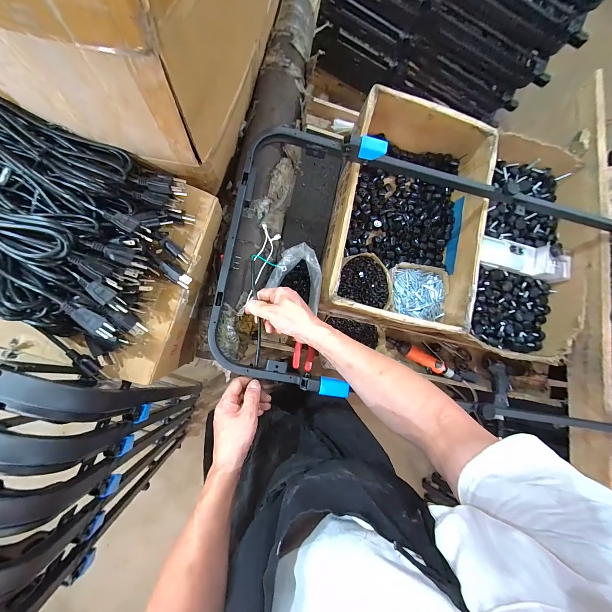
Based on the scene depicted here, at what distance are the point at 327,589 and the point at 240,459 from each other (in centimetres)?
22.7

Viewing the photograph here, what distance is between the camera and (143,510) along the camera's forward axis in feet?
4.40

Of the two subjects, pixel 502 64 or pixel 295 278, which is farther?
pixel 502 64

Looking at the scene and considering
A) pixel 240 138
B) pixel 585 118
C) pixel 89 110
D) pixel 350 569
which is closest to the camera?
pixel 350 569

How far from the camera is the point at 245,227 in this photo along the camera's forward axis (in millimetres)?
554

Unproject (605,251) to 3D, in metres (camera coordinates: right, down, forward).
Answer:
(0.804, -0.149, 0.745)

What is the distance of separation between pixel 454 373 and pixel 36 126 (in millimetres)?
1037

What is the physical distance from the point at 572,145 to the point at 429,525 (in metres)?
1.14

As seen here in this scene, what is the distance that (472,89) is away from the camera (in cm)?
132.3

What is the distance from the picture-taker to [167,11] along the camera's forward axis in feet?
0.83

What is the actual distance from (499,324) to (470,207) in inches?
13.86

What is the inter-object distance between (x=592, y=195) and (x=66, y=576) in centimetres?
144.3

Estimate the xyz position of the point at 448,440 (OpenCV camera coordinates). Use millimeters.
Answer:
(180, 170, 354)

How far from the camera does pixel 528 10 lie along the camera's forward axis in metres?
0.98

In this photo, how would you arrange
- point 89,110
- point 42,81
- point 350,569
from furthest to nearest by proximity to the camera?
point 89,110, point 42,81, point 350,569

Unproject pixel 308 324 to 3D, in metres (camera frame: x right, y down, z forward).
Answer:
(0.004, 0.029, 0.461)

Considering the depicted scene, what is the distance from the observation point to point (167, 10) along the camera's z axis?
25.4 cm

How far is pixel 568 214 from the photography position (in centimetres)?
81.2

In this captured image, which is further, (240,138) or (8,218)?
(240,138)

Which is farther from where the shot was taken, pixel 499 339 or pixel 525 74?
pixel 525 74

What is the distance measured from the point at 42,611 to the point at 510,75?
10.447 feet

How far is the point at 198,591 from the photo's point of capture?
34.3 centimetres

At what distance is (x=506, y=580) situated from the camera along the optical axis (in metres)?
0.20
